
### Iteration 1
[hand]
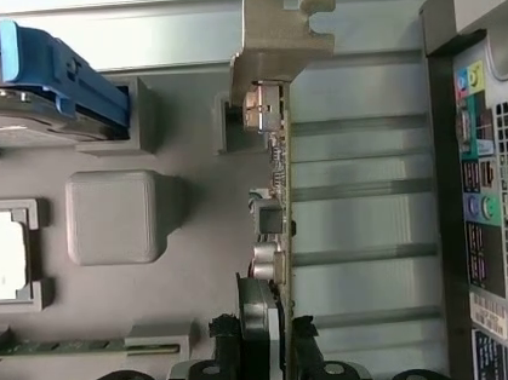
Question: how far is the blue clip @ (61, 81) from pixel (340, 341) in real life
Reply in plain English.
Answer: Taking depth into account, pixel (340, 341) and the blue clip @ (61, 81) are 225mm apart.

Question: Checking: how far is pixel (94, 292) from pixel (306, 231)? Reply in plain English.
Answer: The 3D distance between pixel (94, 292) and pixel (306, 231) comes to 133mm.

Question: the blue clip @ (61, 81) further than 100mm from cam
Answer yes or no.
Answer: Yes.


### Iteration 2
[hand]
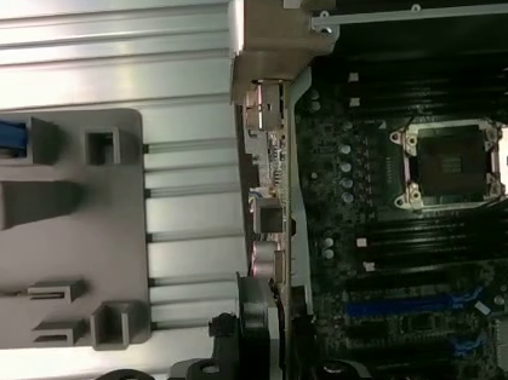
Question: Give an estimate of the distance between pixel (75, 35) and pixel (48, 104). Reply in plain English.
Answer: The 3D distance between pixel (75, 35) and pixel (48, 104) comes to 66mm.

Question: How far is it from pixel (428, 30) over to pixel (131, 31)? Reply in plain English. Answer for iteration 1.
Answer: The segment joining pixel (428, 30) and pixel (131, 31) has a length of 174mm.


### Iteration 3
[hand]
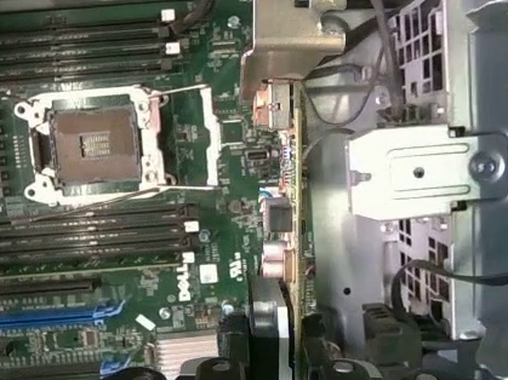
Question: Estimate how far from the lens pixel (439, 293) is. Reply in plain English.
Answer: From the lens, pixel (439, 293) is about 282mm away.

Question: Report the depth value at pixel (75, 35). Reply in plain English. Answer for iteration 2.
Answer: Pixel (75, 35) appears at a camera distance of 416mm.

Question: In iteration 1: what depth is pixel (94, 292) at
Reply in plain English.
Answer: The estimated depth of pixel (94, 292) from the camera is 284mm.


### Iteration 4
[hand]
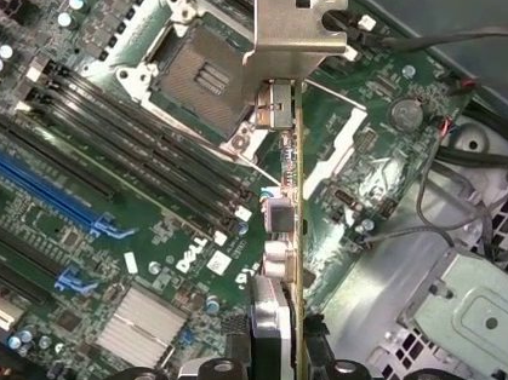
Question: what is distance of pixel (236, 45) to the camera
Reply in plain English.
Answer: Measured from the camera, pixel (236, 45) is 295mm away.

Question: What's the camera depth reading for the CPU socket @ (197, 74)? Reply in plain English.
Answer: The CPU socket @ (197, 74) appears at a camera distance of 296mm.


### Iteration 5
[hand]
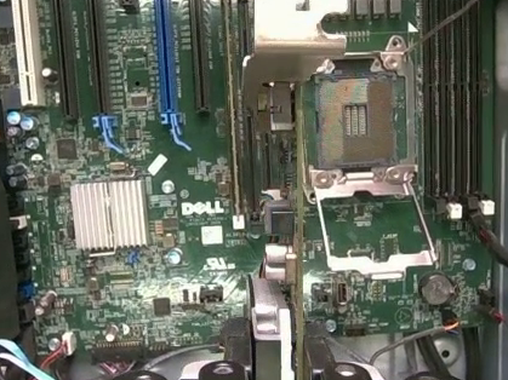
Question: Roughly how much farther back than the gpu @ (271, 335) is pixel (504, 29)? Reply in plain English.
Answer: Taking the gpu @ (271, 335) as the reference, pixel (504, 29) is farther away by 170mm.


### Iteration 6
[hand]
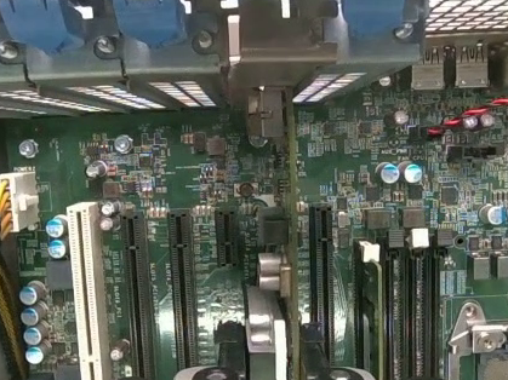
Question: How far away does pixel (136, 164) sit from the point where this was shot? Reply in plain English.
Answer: The image puts pixel (136, 164) at a depth of 209mm.

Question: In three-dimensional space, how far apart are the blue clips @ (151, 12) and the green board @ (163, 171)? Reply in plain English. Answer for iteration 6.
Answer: The 3D distance between the blue clips @ (151, 12) and the green board @ (163, 171) comes to 129mm.

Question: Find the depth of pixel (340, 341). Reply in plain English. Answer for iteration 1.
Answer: In camera coordinates, pixel (340, 341) has a depth of 294mm.

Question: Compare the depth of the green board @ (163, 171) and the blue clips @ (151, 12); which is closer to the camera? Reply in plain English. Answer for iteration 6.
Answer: When the green board @ (163, 171) and the blue clips @ (151, 12) are compared by distance to the camera, the closer is the blue clips.

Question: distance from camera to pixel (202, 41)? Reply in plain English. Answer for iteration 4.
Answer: In camera coordinates, pixel (202, 41) has a depth of 294mm.

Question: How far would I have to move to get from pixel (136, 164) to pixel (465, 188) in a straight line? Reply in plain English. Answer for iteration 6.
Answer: Pixel (136, 164) and pixel (465, 188) are 145mm apart.

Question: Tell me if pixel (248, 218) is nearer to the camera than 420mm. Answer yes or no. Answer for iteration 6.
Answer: Yes.

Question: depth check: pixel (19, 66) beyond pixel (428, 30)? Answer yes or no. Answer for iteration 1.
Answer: No.

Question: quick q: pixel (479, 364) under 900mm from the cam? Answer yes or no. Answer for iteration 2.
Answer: Yes.

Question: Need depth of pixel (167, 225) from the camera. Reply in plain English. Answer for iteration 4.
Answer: Measured from the camera, pixel (167, 225) is 307mm away.

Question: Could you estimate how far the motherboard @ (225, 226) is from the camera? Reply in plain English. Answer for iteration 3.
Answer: Relative to the camera, the motherboard @ (225, 226) sits at a depth of 333mm.

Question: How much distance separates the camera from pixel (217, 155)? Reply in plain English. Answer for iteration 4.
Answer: Pixel (217, 155) lies at roughly 302mm from the camera.

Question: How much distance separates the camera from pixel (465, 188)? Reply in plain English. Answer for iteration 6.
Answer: The depth at pixel (465, 188) is 212mm.

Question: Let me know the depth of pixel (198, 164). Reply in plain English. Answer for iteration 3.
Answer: The range from the camera to pixel (198, 164) is 327mm.

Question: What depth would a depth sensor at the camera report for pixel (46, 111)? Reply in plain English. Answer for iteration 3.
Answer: Measured from the camera, pixel (46, 111) is 314mm away.

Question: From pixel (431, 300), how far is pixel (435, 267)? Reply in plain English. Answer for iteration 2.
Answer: In the real scene, pixel (431, 300) and pixel (435, 267) are separated by 30mm, point to point.

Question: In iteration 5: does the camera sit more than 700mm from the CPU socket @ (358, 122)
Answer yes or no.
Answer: No.

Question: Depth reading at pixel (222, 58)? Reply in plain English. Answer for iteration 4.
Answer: The depth of pixel (222, 58) is 296mm.

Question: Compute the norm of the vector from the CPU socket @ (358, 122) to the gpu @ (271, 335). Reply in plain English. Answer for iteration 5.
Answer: The CPU socket @ (358, 122) and the gpu @ (271, 335) are 202mm apart.

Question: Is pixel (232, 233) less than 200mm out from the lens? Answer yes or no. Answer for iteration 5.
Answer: No.

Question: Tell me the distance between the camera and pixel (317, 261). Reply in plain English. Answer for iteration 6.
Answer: Measured from the camera, pixel (317, 261) is 210mm away.

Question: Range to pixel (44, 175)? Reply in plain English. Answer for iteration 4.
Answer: Looking through the camera, pixel (44, 175) is about 297mm away.

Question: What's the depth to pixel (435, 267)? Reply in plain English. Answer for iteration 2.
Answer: The camera's distance to pixel (435, 267) comes out to 412mm.

